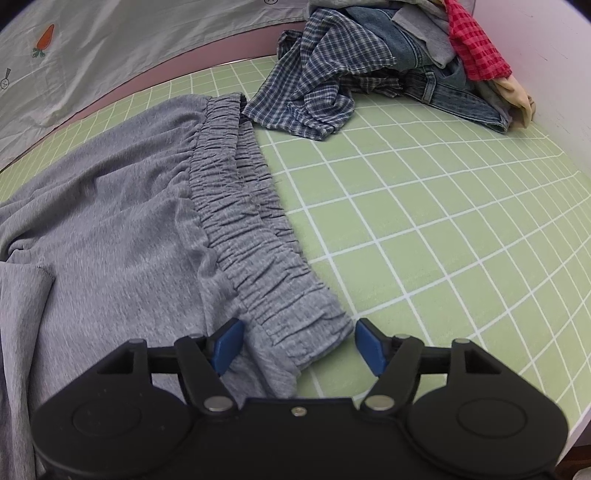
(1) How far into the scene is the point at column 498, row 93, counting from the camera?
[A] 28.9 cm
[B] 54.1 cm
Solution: [A]
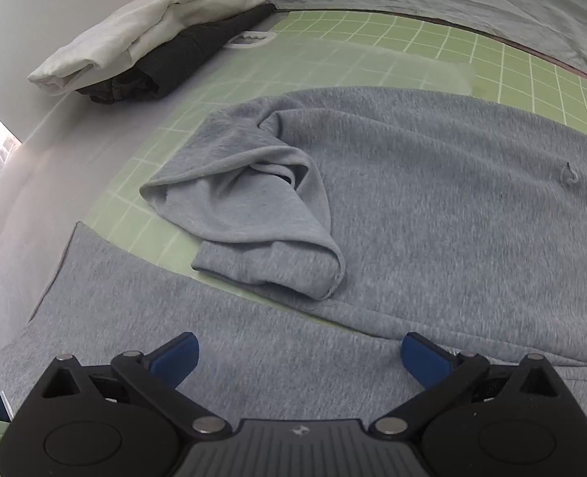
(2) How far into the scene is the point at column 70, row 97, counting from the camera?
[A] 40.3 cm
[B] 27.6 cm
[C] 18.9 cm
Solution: [A]
